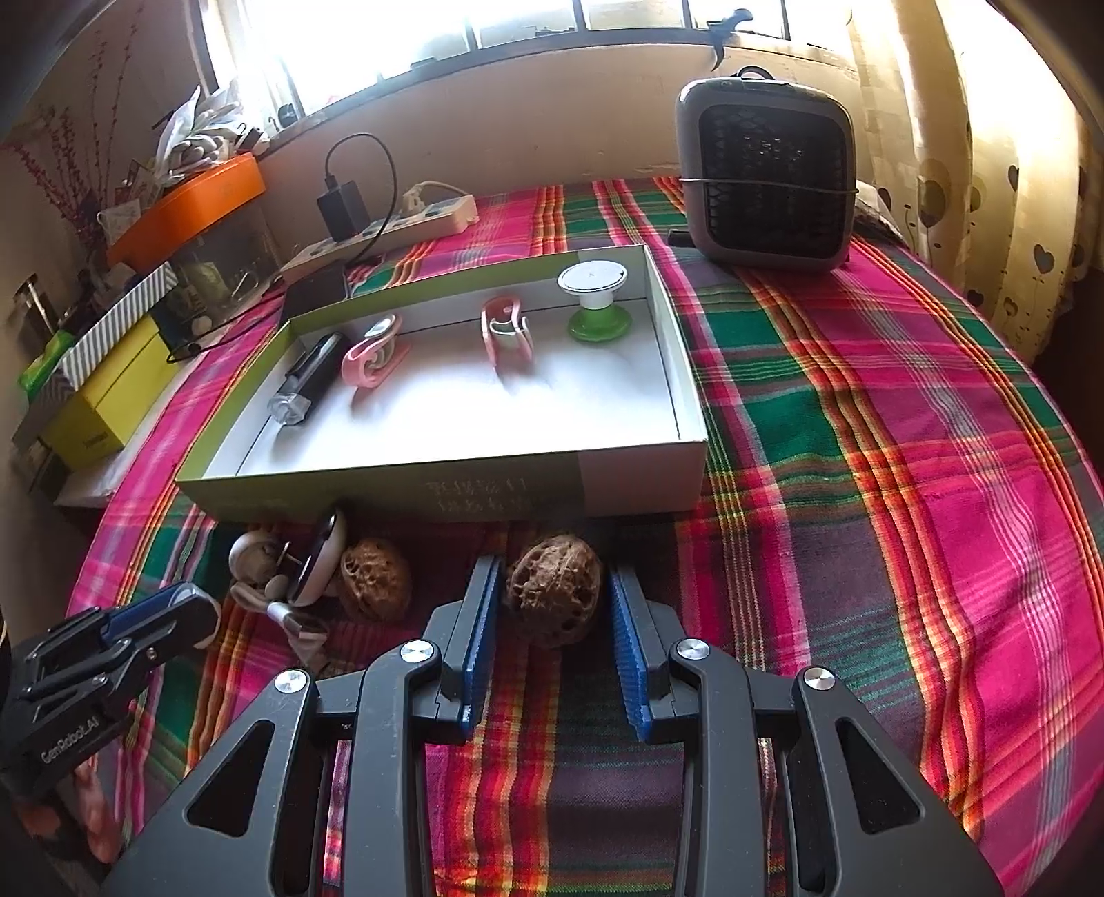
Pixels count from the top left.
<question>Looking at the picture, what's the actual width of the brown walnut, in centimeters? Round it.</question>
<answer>3 centimetres</answer>
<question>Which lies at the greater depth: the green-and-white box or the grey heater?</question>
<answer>the grey heater</answer>
